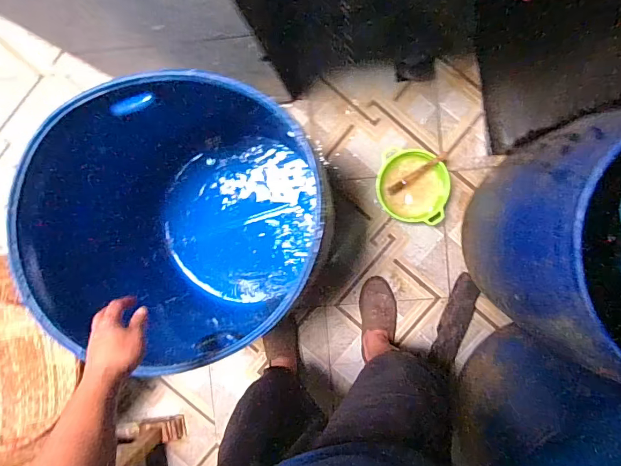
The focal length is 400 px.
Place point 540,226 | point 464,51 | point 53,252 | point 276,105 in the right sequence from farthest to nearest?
point 464,51
point 53,252
point 276,105
point 540,226

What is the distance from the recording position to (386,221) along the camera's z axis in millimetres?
1268

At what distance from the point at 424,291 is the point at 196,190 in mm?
798

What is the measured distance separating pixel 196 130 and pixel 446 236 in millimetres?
839

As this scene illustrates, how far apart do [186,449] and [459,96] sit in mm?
1444

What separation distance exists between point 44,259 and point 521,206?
88.6 centimetres

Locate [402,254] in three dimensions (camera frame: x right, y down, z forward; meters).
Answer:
(0.297, 0.071, 1.274)

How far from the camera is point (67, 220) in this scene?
34.12 inches

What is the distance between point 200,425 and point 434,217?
102.9 centimetres

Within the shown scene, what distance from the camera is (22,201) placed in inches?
30.36

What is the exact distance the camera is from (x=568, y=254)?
54.1 cm

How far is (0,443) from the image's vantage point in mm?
1080

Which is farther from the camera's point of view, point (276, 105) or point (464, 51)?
point (464, 51)

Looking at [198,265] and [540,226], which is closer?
[540,226]

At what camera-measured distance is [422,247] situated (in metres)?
1.264

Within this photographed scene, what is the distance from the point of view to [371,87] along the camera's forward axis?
4.219 ft

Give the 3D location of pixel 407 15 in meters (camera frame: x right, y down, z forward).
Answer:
(0.292, -0.642, 1.203)

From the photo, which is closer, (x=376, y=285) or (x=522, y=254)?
(x=522, y=254)

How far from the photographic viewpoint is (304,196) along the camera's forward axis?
4.261 ft

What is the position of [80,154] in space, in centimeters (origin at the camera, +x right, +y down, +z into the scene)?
(-47.7, -16.3, 88.5)

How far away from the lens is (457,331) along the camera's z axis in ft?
4.100

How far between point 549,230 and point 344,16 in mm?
960

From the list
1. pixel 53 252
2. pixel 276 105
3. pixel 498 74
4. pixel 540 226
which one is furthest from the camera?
pixel 498 74
